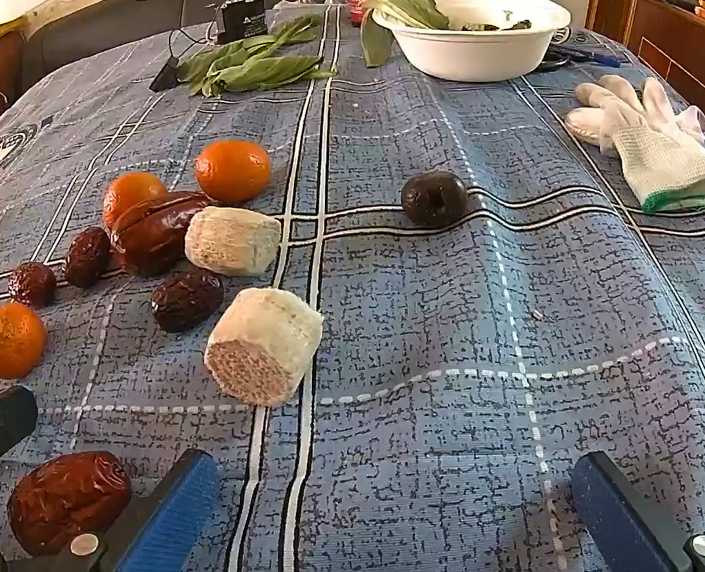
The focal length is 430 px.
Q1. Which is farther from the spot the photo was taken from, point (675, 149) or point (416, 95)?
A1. Point (416, 95).

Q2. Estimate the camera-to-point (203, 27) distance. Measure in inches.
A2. 20.8 in.

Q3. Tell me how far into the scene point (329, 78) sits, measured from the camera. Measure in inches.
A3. 11.4 in.

